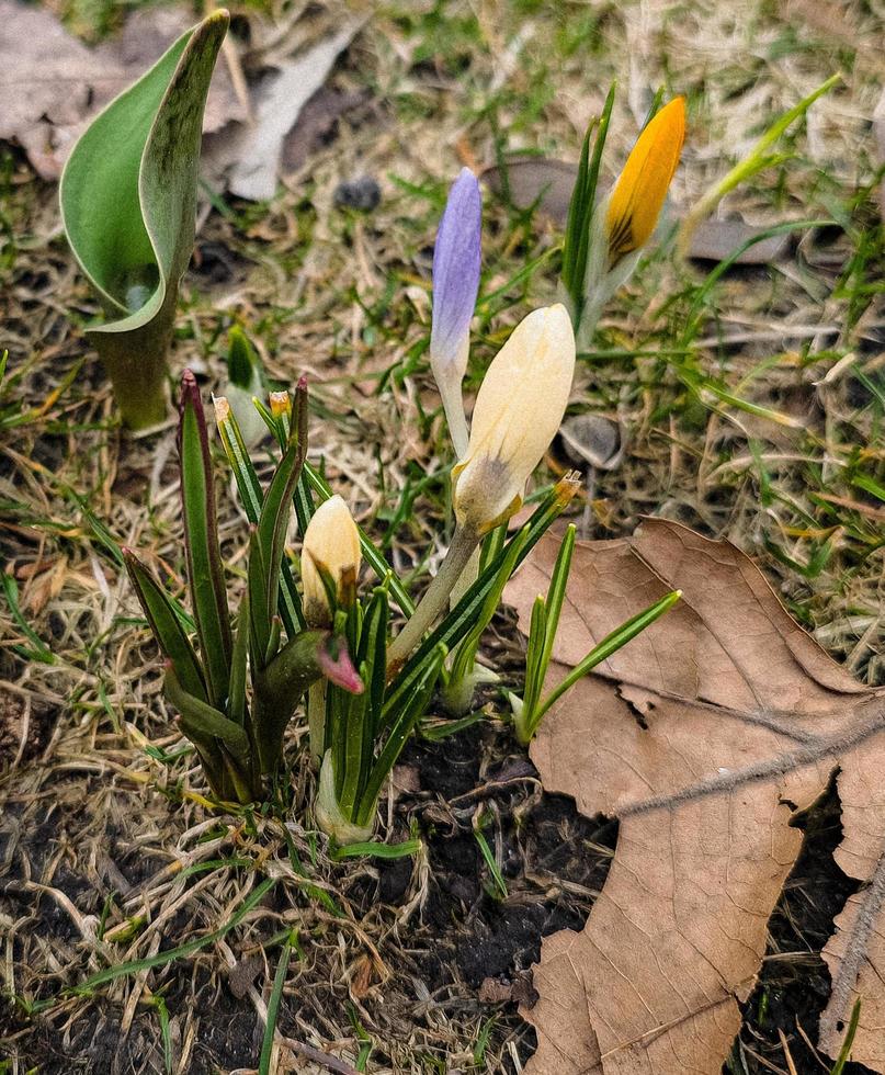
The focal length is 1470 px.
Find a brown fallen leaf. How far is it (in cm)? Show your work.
Pixel: (557, 196)
Edges: (485, 170), (781, 256)
Size in pixels = sqrt((781 - 485)**2 + (256 - 170)**2) = 308 px
True size ~ 8.8 cm
Depth = focal length * true size / size in pixels = 1470 * 8.8 / 308 = 42.0 cm
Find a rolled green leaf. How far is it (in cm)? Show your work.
Pixel: (142, 214)
Edges: (125, 421), (181, 36)
Size in pixels = sqrt((181 - 125)**2 + (421 - 36)**2) = 389 px
True size ~ 8.5 cm
Depth = focal length * true size / size in pixels = 1470 * 8.5 / 389 = 32.1 cm
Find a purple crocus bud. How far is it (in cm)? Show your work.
Pixel: (456, 297)
Edges: (458, 455), (463, 168)
Size in pixels = sqrt((463 - 458)**2 + (455 - 168)**2) = 287 px
True size ~ 5.4 cm
Depth = focal length * true size / size in pixels = 1470 * 5.4 / 287 = 27.7 cm
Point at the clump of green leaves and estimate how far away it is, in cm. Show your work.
Pixel: (248, 647)
Edges: (189, 371), (248, 802)
Size in pixels = sqrt((248 - 189)**2 + (802 - 371)**2) = 435 px
True size ~ 7.9 cm
Depth = focal length * true size / size in pixels = 1470 * 7.9 / 435 = 26.7 cm
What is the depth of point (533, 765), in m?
0.322
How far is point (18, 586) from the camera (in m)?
0.342
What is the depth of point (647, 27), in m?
0.475
